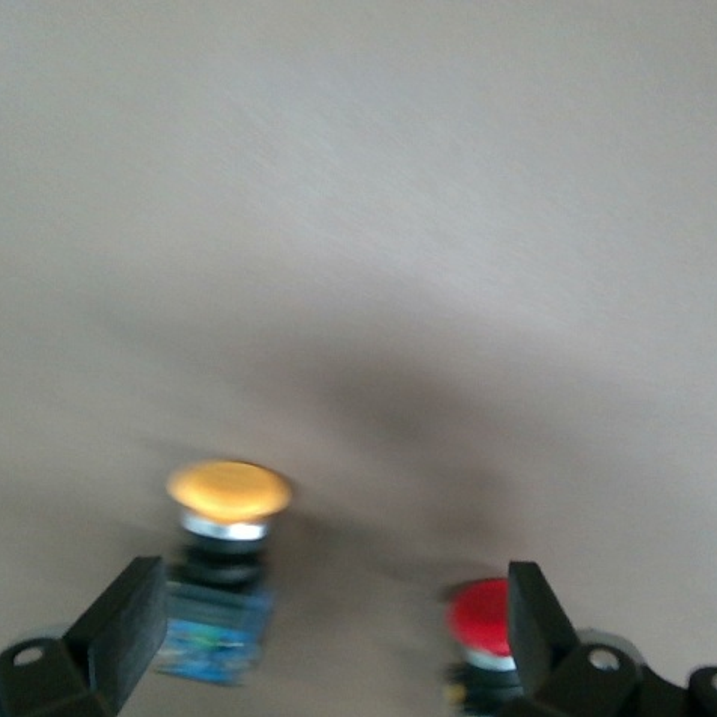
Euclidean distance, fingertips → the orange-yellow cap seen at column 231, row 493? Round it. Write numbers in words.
seven centimetres

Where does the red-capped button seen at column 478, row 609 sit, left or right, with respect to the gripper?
right

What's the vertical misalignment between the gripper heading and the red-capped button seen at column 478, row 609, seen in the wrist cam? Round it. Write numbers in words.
four centimetres down

